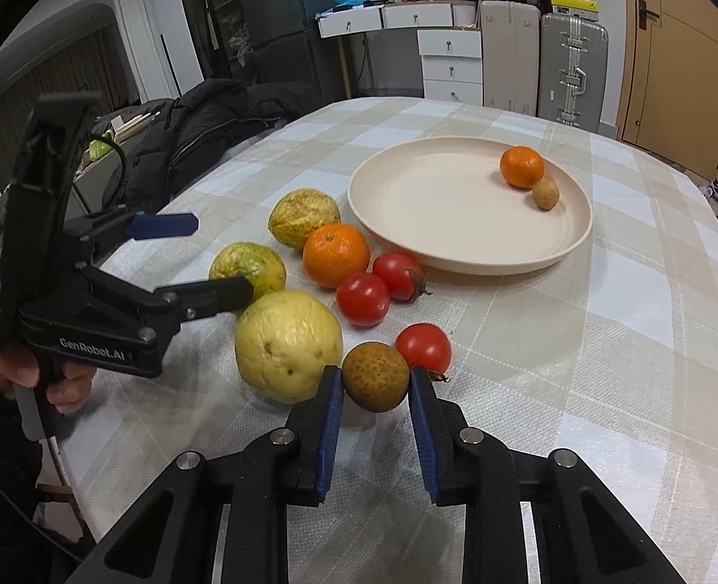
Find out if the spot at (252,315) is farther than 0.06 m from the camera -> Yes.
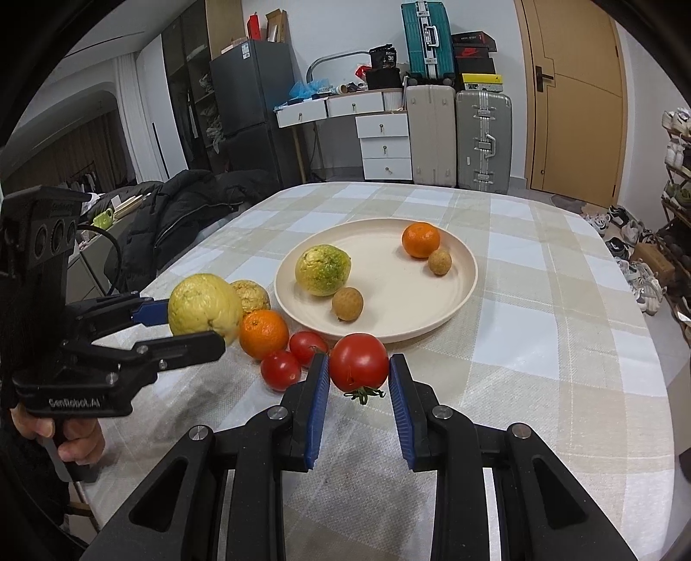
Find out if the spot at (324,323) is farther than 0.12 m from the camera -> Yes.
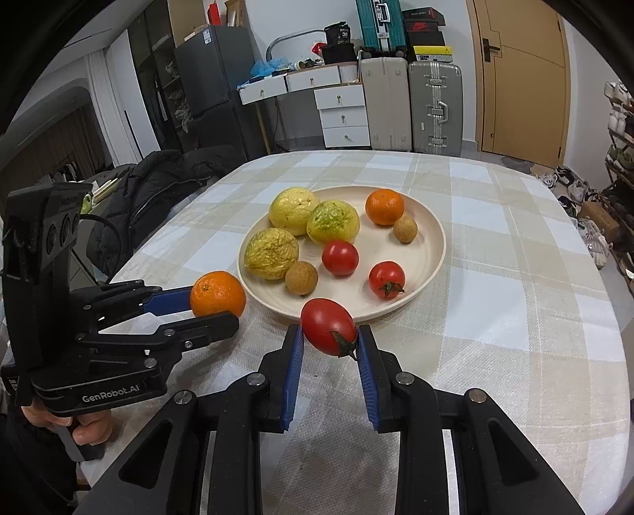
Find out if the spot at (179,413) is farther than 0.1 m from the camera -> No.
